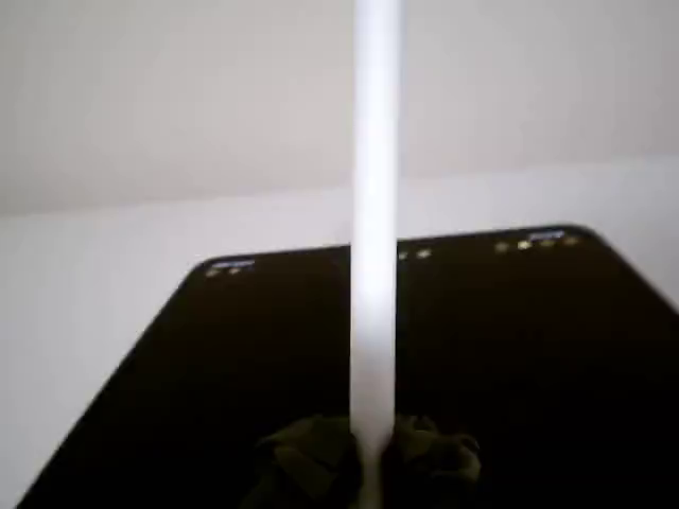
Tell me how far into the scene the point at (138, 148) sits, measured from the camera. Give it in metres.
0.321 metres
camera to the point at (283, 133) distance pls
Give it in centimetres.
30.4 centimetres
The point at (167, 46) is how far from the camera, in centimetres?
28.1 centimetres
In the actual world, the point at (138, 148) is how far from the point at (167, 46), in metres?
0.086 metres
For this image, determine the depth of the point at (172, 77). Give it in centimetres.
29.2 centimetres
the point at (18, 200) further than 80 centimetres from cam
no
